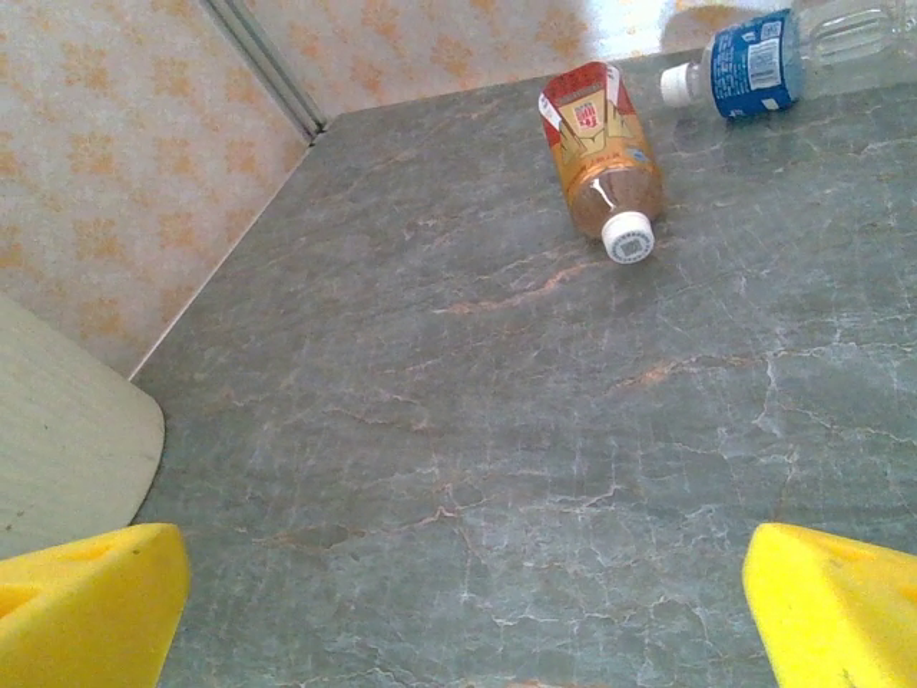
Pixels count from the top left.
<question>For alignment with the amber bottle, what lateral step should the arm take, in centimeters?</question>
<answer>8.9cm to the right, approximately.</answer>
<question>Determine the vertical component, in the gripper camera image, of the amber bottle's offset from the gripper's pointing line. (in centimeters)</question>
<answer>Move 1.9cm up.</answer>
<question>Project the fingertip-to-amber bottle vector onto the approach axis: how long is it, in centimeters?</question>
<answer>Close to 31.1cm.</answer>
